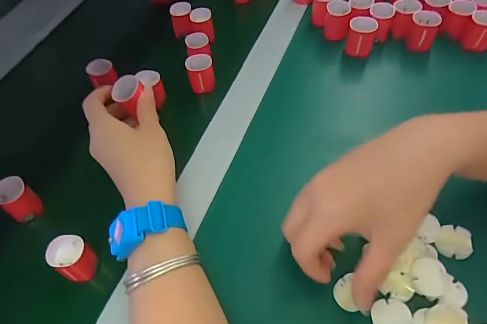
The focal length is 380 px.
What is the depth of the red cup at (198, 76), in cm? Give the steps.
Endpoints: (200, 53), (200, 94)
Physical size ≈ 4.8 cm
Size in the image = 94 - 53 = 41 px
Depth = focal length * physical size / size in the image = 380 * 4.8 / 41 = 44.5 cm
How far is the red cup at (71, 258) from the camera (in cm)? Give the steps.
Endpoints: (44, 258), (97, 258)
Physical size ≈ 4.5 cm
Size in the image = 97 - 44 = 53 px
Depth = focal length * physical size / size in the image = 380 * 4.5 / 53 = 32.3 cm
